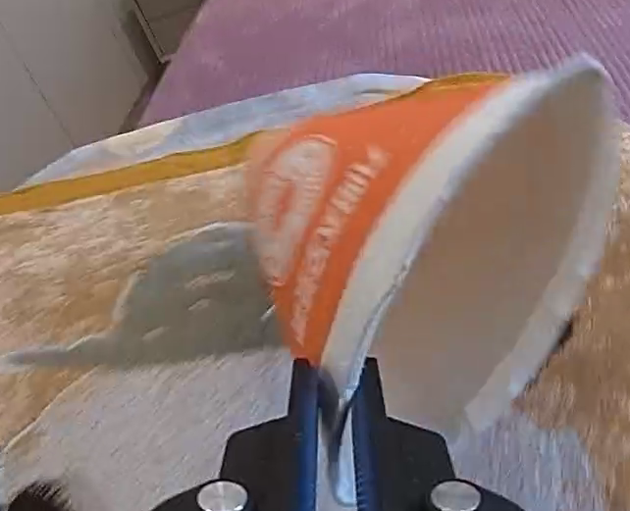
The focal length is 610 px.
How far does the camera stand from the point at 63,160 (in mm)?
375

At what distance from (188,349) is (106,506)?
2.65 inches

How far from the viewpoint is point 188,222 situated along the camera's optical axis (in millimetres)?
270

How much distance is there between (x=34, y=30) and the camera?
1.473m

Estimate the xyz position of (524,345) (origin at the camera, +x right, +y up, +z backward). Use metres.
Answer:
(0.058, -0.026, -0.161)

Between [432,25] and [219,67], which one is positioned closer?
[432,25]

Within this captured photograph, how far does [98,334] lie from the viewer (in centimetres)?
24.4

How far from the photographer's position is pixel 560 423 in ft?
0.514

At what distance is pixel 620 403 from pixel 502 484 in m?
0.041

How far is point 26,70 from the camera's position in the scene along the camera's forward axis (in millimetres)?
1438

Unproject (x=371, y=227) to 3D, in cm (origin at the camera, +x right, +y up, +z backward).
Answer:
(1.0, 0.5, -10.8)

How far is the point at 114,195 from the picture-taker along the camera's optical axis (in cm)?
31.5

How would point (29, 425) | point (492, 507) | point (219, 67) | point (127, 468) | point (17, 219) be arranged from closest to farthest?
point (492, 507), point (127, 468), point (29, 425), point (17, 219), point (219, 67)

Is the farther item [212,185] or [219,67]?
[219,67]

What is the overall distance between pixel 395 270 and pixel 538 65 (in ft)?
1.961

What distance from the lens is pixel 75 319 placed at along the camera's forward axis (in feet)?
0.835

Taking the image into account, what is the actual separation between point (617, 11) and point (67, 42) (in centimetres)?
151.2

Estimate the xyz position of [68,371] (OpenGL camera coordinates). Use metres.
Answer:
(-0.104, -0.049, -0.237)

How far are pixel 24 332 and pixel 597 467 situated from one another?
0.804ft

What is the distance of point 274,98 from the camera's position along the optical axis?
1.087 ft

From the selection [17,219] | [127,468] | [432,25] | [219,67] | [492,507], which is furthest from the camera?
[219,67]

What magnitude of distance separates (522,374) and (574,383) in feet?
0.058

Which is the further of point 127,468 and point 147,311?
point 147,311
